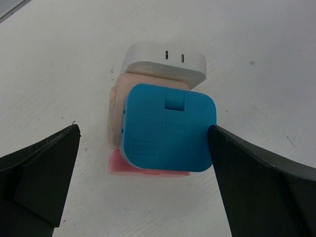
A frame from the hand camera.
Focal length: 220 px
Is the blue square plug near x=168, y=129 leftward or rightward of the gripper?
right
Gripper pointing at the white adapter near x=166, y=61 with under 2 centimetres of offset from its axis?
no
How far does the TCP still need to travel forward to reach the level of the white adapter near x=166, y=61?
about 3.8 centimetres
